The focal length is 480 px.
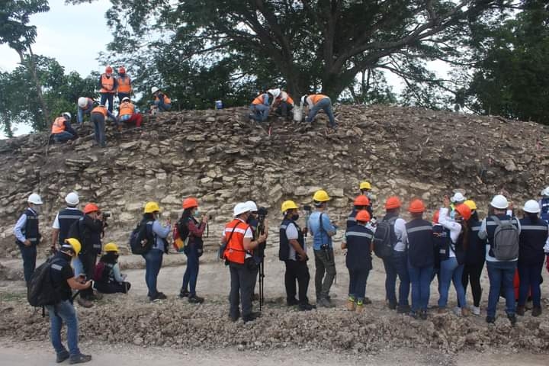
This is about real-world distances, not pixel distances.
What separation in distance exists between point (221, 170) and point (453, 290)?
674 centimetres

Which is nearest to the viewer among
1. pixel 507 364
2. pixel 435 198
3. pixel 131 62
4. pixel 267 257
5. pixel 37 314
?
pixel 507 364

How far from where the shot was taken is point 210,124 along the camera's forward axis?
545 inches

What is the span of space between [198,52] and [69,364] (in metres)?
16.3

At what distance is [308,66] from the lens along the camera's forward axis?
2034 centimetres

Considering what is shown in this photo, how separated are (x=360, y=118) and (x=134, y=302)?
9409mm

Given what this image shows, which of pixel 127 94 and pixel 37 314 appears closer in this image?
pixel 37 314

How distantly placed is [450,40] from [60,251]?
60.3 ft

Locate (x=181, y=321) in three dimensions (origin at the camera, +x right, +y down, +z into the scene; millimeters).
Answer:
(-1274, 1903, 6539)

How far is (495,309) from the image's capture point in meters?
6.45

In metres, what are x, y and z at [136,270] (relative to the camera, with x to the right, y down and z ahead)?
(-2.92, 1.85, 10.09)

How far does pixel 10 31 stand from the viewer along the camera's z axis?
2059 centimetres

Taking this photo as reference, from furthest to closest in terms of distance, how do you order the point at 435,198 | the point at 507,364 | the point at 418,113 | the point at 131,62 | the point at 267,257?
the point at 131,62 → the point at 418,113 → the point at 435,198 → the point at 267,257 → the point at 507,364

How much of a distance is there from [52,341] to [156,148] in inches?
318

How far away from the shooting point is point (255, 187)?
1230 cm

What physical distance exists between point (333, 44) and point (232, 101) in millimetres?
5064

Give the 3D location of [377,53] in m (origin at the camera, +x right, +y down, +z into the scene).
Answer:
(4.40, -5.50, 20.23)

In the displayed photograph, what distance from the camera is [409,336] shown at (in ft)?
19.9

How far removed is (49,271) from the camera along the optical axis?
5332 millimetres

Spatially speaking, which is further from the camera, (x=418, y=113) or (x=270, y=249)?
(x=418, y=113)

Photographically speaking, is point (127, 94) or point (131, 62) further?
point (131, 62)

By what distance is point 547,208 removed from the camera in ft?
26.0

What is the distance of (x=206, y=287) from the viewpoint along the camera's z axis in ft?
28.7
